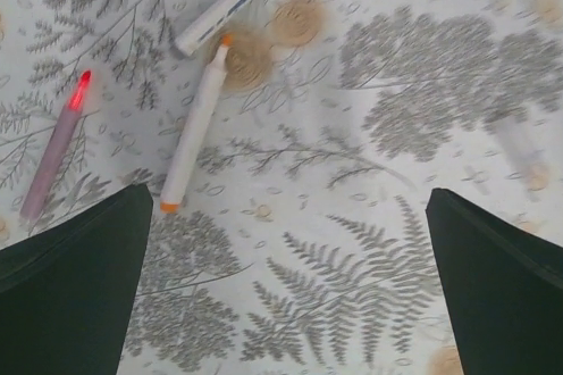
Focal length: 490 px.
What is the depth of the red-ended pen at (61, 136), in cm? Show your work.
Real size ~ 10.1 cm
Opposite edges: (27, 219), (89, 70)
Size in the image = sqrt((89 - 27)**2 + (219 - 70)**2) = 161 px
Depth = focal length * real size / size in the image = 490 * 10.1 / 161 = 30.7 cm
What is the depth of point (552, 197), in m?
0.29
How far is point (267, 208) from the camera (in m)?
0.30
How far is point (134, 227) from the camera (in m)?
0.13
